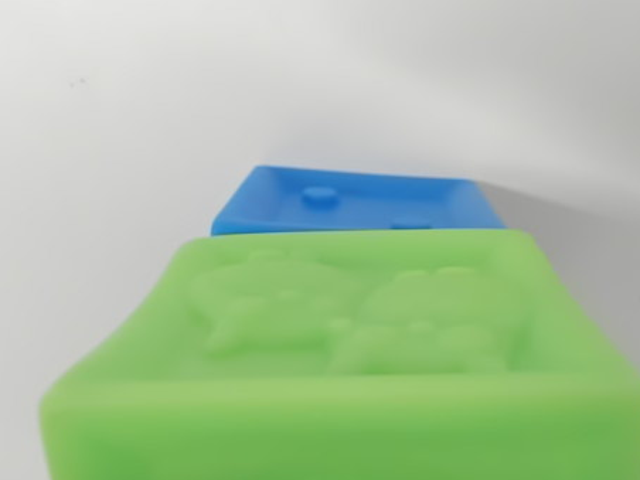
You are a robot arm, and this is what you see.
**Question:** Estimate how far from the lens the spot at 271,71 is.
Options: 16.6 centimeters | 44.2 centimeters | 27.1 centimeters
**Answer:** 16.6 centimeters

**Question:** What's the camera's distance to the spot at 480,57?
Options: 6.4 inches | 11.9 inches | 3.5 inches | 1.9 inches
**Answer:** 6.4 inches

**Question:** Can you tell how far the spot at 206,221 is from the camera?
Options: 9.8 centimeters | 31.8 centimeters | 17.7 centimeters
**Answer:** 17.7 centimeters

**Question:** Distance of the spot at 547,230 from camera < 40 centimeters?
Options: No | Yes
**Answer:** Yes

